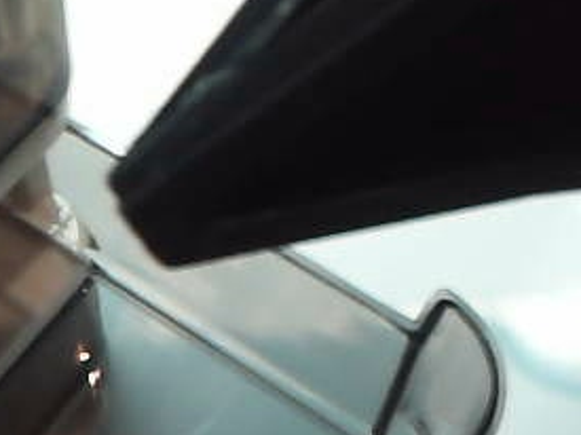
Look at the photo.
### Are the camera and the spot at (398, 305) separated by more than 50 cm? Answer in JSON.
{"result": false}

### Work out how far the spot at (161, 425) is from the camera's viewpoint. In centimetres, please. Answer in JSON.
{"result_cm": 24}

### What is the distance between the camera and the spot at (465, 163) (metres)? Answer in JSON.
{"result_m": 0.09}

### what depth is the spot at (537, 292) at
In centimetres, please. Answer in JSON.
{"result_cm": 27}

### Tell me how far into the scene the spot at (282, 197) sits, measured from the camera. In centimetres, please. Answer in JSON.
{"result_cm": 9}

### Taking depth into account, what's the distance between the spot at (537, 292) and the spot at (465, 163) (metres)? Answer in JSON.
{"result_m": 0.19}

